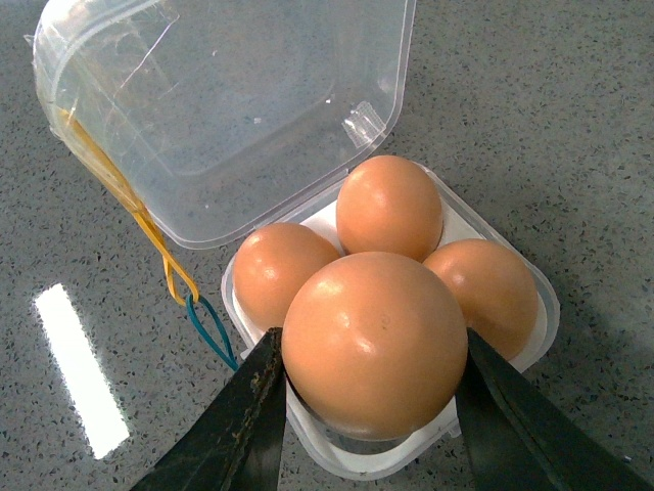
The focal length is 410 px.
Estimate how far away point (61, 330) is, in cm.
20.6
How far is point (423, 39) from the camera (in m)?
0.273
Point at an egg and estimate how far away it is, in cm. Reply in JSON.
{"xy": [375, 338], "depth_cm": 7.9}
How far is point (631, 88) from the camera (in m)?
0.223
